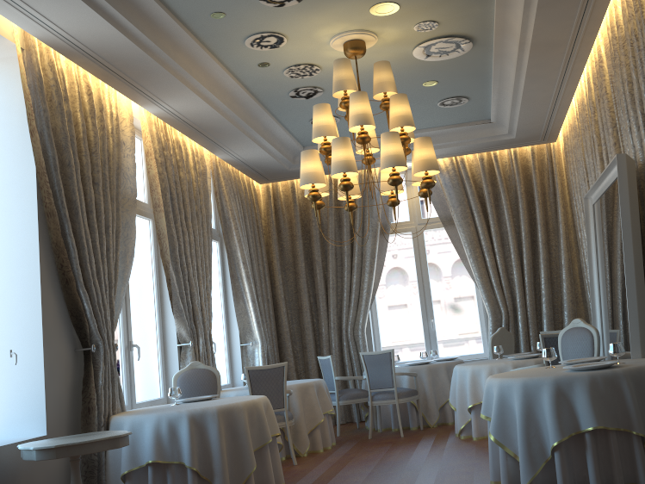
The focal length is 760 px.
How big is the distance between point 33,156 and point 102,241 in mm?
1047

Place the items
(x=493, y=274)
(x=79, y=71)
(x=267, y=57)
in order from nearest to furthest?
(x=79, y=71), (x=267, y=57), (x=493, y=274)

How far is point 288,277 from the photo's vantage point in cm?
1295

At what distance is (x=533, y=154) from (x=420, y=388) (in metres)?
4.32

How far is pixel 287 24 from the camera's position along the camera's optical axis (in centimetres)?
734

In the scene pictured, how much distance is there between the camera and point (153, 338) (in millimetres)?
9340

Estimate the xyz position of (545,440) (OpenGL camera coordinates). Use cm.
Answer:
(164, -146, -559)

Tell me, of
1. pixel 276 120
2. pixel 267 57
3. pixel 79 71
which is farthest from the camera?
pixel 276 120

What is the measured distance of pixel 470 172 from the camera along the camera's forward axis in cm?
1237

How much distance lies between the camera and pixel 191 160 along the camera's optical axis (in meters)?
10.2

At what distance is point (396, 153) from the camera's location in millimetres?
6986

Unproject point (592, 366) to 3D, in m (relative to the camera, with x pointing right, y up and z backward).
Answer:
(1.98, -0.91, -5.54)

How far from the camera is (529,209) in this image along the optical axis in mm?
12210

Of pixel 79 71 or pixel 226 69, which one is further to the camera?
pixel 226 69

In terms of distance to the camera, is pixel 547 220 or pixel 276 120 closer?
pixel 276 120

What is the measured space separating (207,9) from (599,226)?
15.6ft

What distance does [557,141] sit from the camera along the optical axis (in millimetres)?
12171

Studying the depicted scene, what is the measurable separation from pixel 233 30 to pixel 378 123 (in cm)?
399

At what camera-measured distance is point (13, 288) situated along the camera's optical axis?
21.8 feet

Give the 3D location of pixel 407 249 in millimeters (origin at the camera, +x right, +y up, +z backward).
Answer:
(2164, -185, -19284)

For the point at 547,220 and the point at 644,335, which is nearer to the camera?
the point at 644,335

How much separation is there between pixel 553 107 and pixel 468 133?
1742 mm

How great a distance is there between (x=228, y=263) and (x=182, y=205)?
6.04 ft
